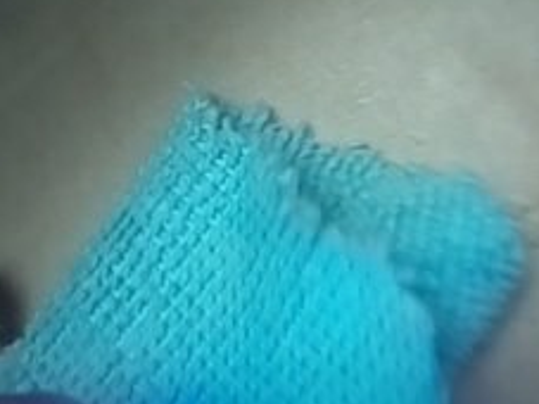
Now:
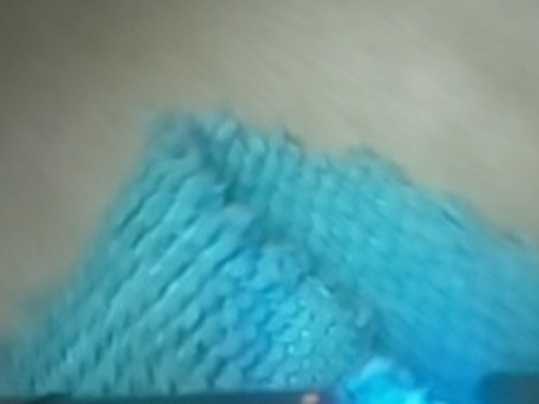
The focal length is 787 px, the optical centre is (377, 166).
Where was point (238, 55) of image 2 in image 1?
[300, 57]
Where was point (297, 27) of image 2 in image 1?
[344, 36]
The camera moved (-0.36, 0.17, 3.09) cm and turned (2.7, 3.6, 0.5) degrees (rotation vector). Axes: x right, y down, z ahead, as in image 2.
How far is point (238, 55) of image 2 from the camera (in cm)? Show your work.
In image 1: (300, 57)
Lens distortion: small
Corrected for the turn = (300, 57) rotated by (-2.7, -3.6, -0.5) degrees = (249, 95)
Parallax in y = 95 - 55 = 40 px
Pixels from centre = 95 - 166 = -71 px
Depth = (focal length · move down - pixels from centre · move ahead) / parallax = (787 · 0.17 - (-71) · 3.09) / 40 = (133.79 - (-219.39)) / 40 = 353.18 / 40 = 8.8 cm
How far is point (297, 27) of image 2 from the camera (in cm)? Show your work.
In image 1: (344, 36)
Lens distortion: small
Corrected for the turn = (344, 36) rotated by (-2.7, -3.6, -0.5) degrees = (294, 74)
Parallax in y = 74 - 27 = 47 px
Pixels from centre = 74 - 166 = -92 px
Depth = (focal length · move down - pixels from centre · move ahead) / parallax = (787 · 0.17 - (-92) · 3.09) / 47 = (133.79 - (-284.28)) / 47 = 418.07 / 47 = 8.9 cm
